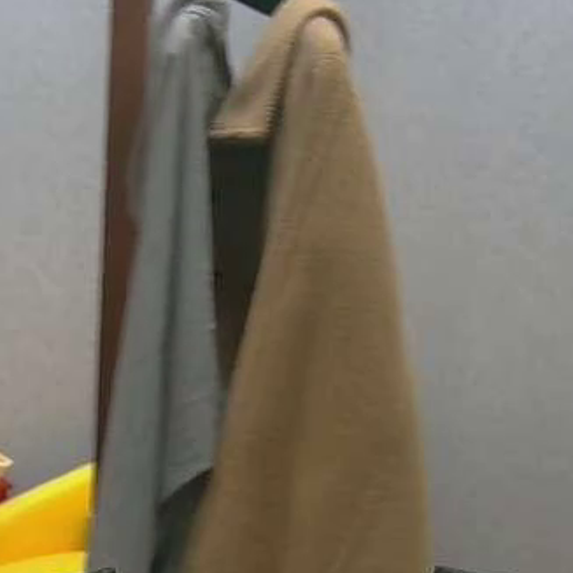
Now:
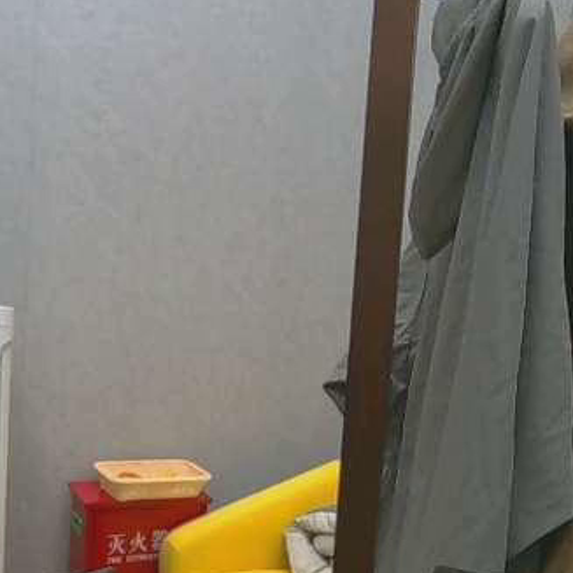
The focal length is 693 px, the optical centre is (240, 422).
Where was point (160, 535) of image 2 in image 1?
out of view
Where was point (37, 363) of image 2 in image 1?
out of view
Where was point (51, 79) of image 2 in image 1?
out of view
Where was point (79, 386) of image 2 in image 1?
out of view
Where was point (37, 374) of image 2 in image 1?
out of view
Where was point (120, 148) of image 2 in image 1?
out of view
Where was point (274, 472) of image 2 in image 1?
[80, 455]
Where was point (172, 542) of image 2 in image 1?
out of view
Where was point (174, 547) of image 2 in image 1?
out of view
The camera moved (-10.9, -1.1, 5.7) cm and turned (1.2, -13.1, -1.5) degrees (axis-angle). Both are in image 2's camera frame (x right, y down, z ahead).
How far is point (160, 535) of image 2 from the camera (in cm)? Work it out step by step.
In image 1: out of view, so can't triangulate
Depth ~ 190.1 cm
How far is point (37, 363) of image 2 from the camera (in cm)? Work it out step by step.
In image 1: out of view, so can't triangulate
Depth ~ 182.7 cm
